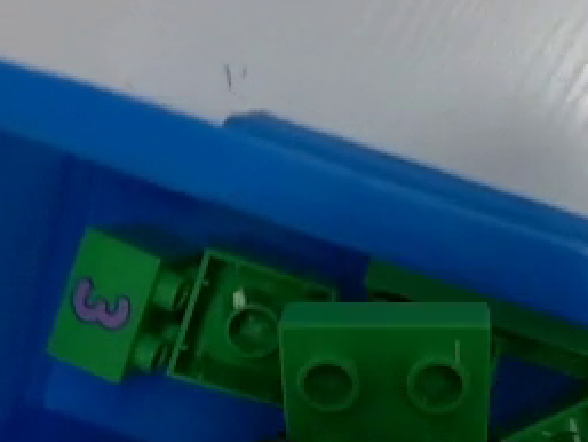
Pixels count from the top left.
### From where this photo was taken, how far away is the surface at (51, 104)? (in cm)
About 16.1 centimeters

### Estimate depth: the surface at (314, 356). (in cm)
About 12.9 centimeters

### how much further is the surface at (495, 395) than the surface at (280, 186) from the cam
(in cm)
About 6.5 centimeters

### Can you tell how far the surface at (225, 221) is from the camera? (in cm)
About 23.6 centimeters

